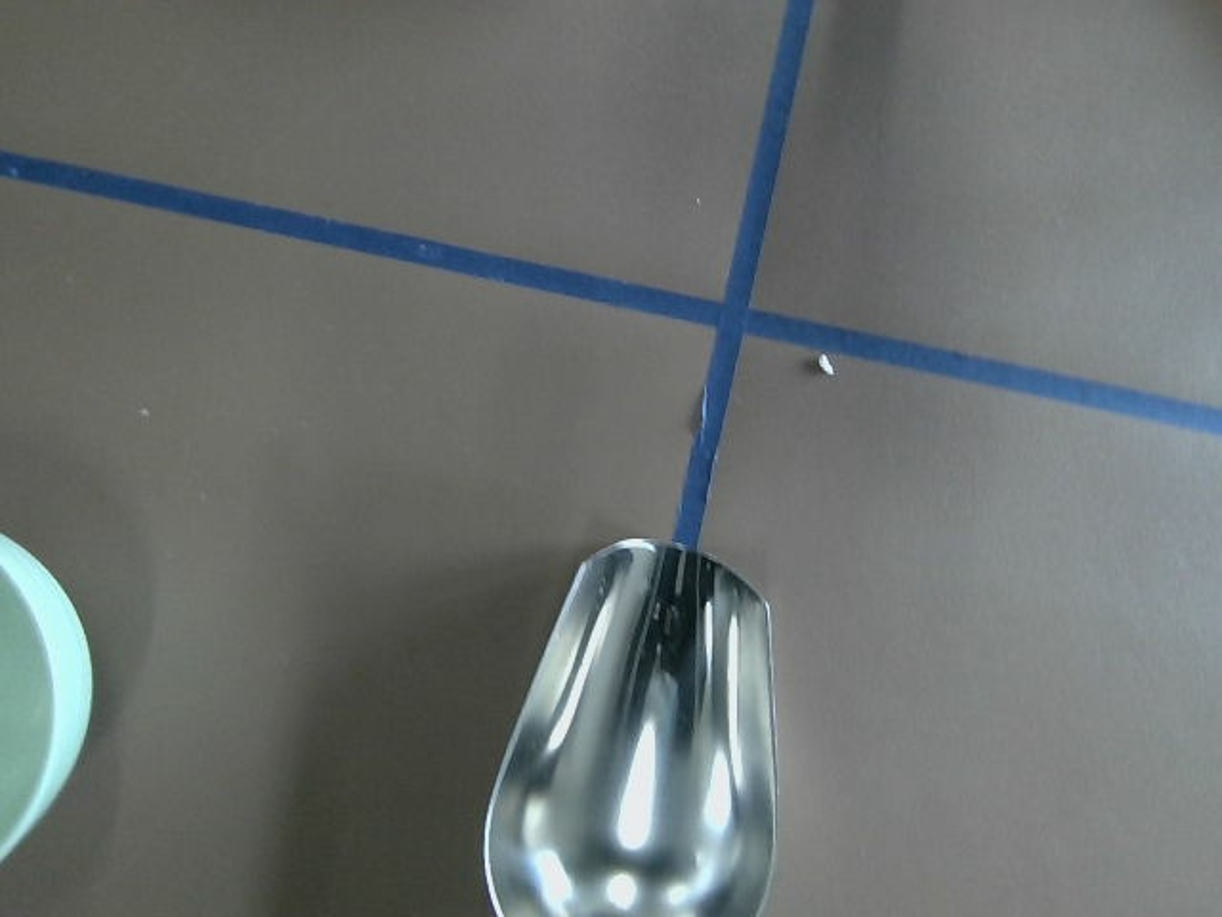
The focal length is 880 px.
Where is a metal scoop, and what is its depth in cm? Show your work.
Position in the image: (634, 793)
Opposite edges: (516, 728), (772, 728)
Span in the image = 772 − 516 = 256 px
Physical span ≈ 9.4 cm
Distance = focal length × physical span / span in the image = 880 × 9.4 / 256 = 32.3 cm
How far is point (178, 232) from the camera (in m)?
0.345
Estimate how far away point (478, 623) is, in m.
0.337
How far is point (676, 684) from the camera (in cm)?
31.8
